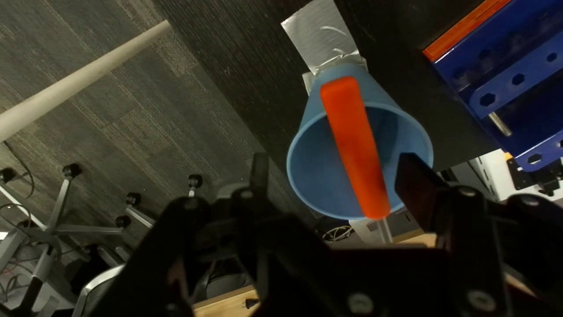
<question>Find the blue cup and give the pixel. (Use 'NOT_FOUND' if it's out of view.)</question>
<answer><319, 167></answer>
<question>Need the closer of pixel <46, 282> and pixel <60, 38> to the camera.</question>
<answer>pixel <60, 38></answer>
